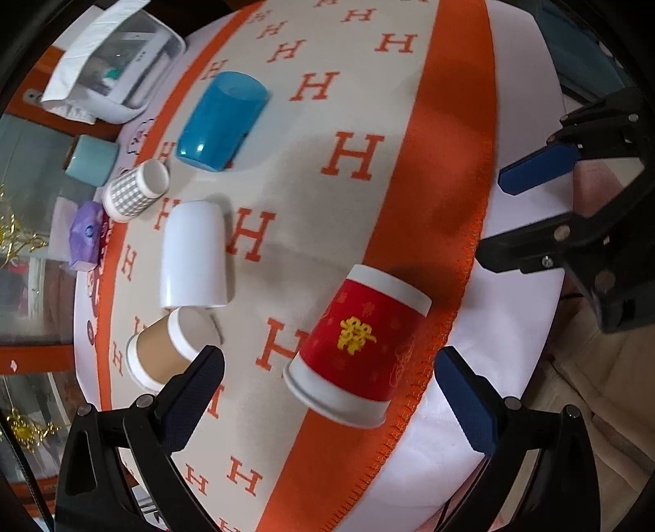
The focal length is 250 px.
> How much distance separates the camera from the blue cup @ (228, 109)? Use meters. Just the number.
0.193
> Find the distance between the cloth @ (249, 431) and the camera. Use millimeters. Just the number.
205
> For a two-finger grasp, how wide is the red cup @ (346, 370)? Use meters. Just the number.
0.053
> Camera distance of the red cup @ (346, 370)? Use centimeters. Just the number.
11.6
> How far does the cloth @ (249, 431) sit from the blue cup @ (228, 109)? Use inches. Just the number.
12.4
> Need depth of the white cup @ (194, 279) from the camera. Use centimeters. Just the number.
17.9
